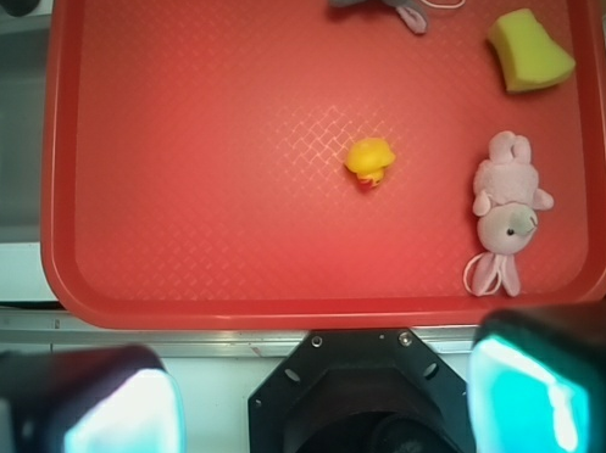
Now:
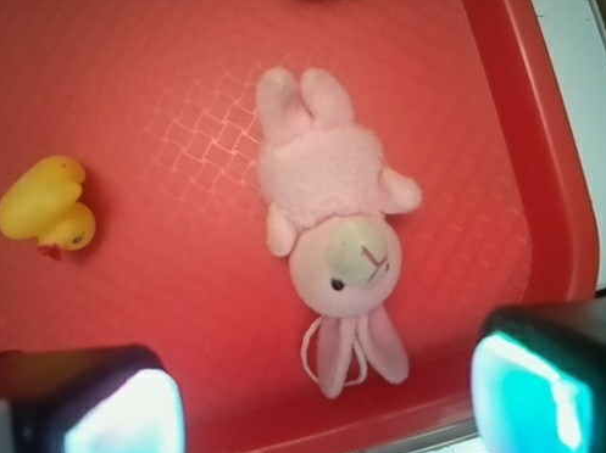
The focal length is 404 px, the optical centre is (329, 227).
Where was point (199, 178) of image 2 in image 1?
[435, 169]
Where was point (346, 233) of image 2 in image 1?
[523, 209]
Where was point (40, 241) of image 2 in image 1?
[361, 176]
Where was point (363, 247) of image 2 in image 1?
[531, 217]
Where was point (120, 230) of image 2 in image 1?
[389, 184]
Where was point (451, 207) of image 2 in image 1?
[553, 218]
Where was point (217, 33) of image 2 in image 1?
[461, 101]
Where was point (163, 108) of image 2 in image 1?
[426, 130]
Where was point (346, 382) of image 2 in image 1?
[487, 290]
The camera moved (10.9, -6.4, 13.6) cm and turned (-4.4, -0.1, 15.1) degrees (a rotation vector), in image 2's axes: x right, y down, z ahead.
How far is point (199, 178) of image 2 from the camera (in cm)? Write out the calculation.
In image 1: (435, 169)
Lens distortion: small
Without the rotation = (435, 169) rotated by (4.4, 0.1, -15.1) degrees = (414, 111)
Disparity in x = 414 − 199 = 215 px
Pixels from centre = 414 − 329 = 85 px
Depth = (focal length × move right − pixels from centre × move ahead) / disparity = (404 × 10.9 − 85 × 13.6) / 215 = (4403.6 − 1156) / 215 = 3247.6 / 215 = 15.1 cm
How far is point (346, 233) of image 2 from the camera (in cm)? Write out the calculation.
In image 1: (523, 209)
Lens distortion: small
Without the rotation = (523, 209) rotated by (4.4, 0.1, -15.1) degrees = (510, 127)
Disparity in x = 510 − 346 = 164 px
Pixels from centre = 510 − 329 = 181 px
Depth = (focal length × move right − pixels from centre × move ahead) / disparity = (404 × 10.9 − 181 × 13.6) / 164 = (4403.6 − 2461.6) / 164 = 1942 / 164 = 11.8 cm
